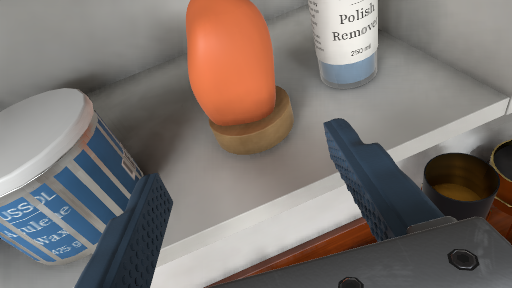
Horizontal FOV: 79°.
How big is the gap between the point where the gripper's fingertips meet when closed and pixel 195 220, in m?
0.076

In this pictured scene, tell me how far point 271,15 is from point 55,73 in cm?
28.5

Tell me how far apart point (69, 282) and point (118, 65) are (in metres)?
0.283

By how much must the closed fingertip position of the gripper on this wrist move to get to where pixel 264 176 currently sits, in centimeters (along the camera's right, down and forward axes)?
(1.2, 1.3, 6.5)

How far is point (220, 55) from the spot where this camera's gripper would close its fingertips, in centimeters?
7.4

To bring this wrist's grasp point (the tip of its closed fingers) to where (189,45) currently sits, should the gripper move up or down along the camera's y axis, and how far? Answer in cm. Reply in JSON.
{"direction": "up", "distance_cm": 7.0}

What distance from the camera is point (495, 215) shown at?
817 millimetres

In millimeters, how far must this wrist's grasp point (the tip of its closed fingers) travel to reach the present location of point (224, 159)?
91

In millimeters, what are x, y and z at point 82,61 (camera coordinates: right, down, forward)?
(-215, -102, 385)

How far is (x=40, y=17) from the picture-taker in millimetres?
346

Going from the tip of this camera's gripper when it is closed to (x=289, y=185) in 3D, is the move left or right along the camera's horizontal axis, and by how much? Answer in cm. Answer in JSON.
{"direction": "right", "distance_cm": 2.8}

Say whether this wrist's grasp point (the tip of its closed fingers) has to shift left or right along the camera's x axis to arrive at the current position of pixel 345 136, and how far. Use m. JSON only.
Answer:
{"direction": "right", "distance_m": 0.043}

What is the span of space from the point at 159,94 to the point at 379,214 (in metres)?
0.308

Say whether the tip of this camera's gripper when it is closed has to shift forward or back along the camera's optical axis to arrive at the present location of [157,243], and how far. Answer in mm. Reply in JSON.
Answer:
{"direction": "back", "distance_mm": 22}

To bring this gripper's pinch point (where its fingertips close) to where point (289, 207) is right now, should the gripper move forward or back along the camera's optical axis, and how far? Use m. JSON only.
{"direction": "forward", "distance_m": 0.057}

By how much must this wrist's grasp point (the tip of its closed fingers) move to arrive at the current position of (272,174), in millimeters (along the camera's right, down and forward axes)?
(17, 12, 65)

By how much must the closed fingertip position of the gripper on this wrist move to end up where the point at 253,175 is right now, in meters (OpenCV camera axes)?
(0.004, 0.013, 0.069)

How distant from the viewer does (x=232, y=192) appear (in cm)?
21.7

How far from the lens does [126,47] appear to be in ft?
1.281

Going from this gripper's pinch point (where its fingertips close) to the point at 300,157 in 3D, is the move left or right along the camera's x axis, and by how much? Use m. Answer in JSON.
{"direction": "right", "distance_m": 0.038}
